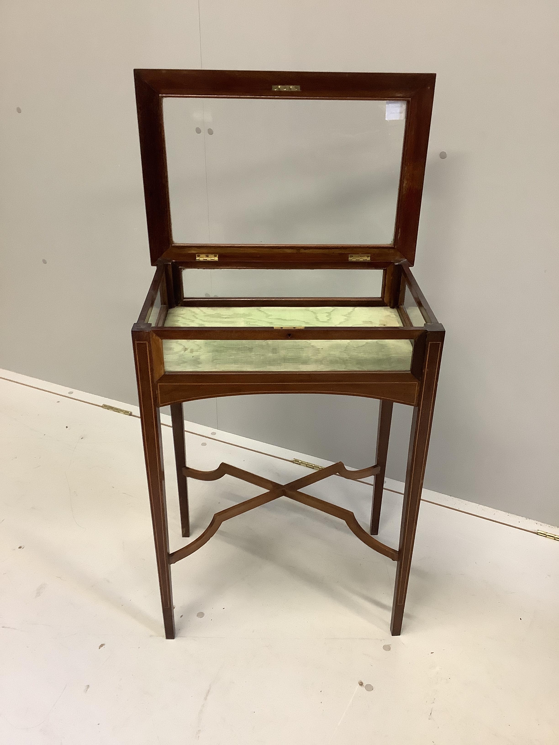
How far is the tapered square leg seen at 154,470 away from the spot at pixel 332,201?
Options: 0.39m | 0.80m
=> 0.80m
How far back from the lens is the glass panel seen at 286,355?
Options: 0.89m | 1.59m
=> 1.59m
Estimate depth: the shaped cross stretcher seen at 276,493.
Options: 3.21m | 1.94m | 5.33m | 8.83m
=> 1.94m
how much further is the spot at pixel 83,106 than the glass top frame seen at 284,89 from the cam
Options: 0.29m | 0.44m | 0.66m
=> 0.66m
